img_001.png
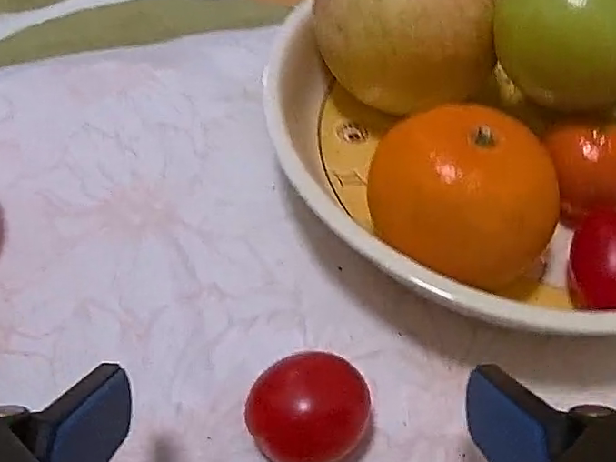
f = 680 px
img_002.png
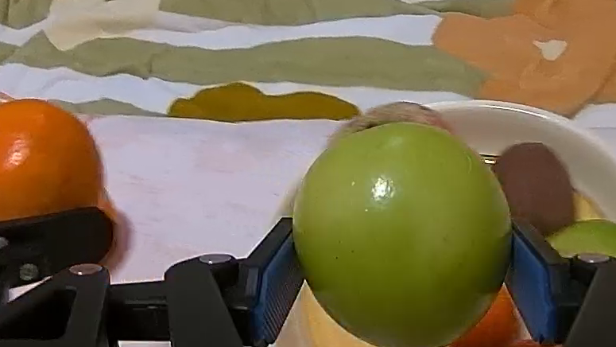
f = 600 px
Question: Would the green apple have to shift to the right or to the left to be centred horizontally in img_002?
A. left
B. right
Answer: A

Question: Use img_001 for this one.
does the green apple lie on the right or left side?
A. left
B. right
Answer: B

